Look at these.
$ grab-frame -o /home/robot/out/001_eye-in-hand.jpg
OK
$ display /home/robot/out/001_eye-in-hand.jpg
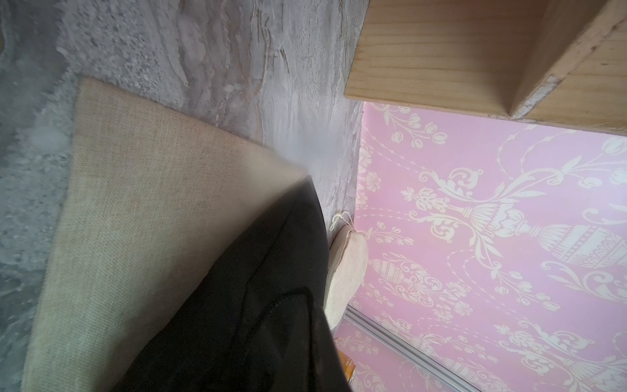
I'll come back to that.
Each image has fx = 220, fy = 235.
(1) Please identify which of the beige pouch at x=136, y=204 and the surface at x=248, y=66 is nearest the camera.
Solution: The beige pouch at x=136, y=204.
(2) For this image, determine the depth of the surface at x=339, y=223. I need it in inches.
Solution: 19.3 inches.
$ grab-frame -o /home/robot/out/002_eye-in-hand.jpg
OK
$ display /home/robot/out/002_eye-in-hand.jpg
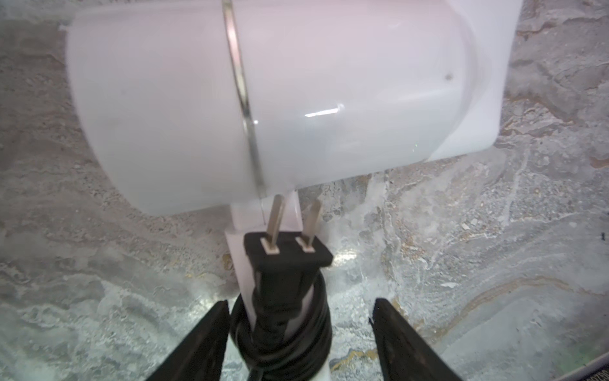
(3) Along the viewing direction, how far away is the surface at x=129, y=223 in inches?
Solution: 4.5 inches.
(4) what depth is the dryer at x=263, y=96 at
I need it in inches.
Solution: 2.3 inches.
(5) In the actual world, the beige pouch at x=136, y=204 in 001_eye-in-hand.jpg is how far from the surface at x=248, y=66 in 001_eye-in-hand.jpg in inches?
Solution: 5.1 inches.
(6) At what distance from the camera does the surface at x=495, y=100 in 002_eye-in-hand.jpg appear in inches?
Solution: 3.7 inches.
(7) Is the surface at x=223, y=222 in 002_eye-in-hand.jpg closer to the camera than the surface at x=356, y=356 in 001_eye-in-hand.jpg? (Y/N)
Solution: Y.
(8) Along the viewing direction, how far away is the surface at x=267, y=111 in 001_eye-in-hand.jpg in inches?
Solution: 8.5 inches.
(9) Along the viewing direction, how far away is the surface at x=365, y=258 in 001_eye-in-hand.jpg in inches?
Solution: 20.4 inches.
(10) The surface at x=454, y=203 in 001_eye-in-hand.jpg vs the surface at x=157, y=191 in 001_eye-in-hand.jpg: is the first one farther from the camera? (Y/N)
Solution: Y.
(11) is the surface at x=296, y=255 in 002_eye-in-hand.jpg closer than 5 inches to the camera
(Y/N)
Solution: Y.
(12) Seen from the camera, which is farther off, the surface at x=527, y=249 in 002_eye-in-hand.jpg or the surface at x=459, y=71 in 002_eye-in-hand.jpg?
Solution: The surface at x=527, y=249 in 002_eye-in-hand.jpg.
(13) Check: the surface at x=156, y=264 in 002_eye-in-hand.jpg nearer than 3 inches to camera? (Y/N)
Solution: N.
